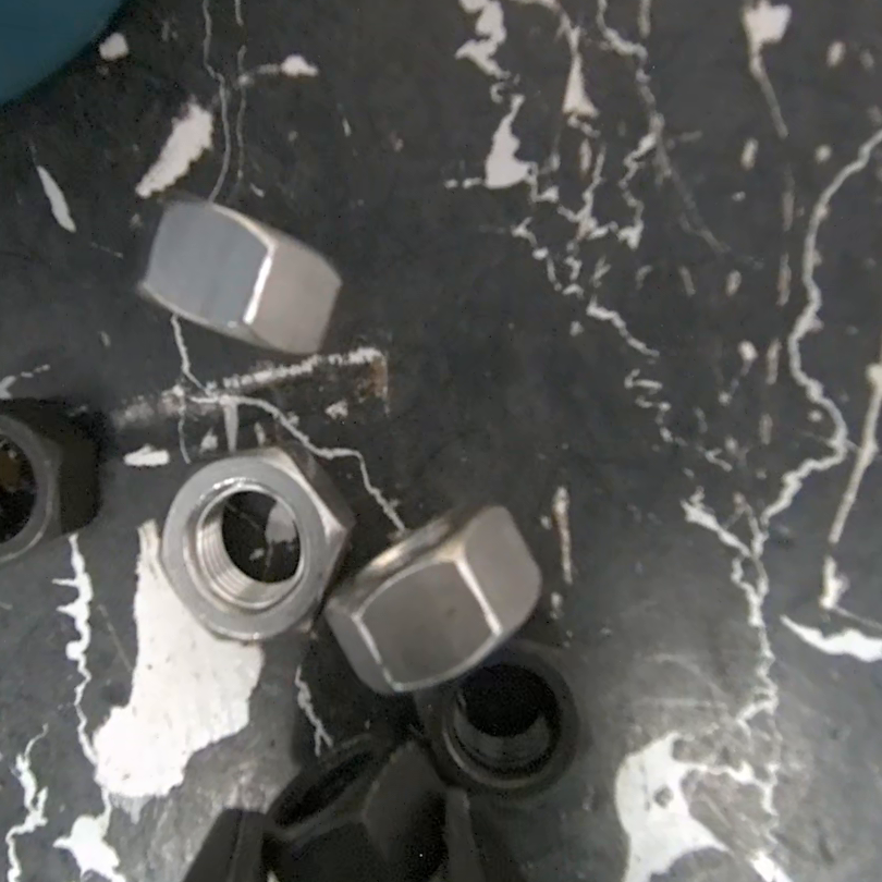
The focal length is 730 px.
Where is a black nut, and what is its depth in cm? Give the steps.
Position in the image: (362, 809)
Edges: (279, 881), (442, 789)
Size in the image = sqrt((442 - 279)**2 + (881 - 789)**2) = 187 px
Real size ~ 2.4 cm
Distance = focal length * real size / size in the image = 730 * 2.4 / 187 = 9.4 cm
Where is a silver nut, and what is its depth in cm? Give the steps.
Position in the image: (427, 610)
Edges: (347, 659), (527, 546)
Size in the image = sqrt((527 - 347)**2 + (659 - 546)**2) = 213 px
Real size ~ 2.7 cm
Distance = focal length * real size / size in the image = 730 * 2.7 / 213 = 9.3 cm
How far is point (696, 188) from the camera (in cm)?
9.8
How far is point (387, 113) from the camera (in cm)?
10.4
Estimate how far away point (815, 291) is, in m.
0.096
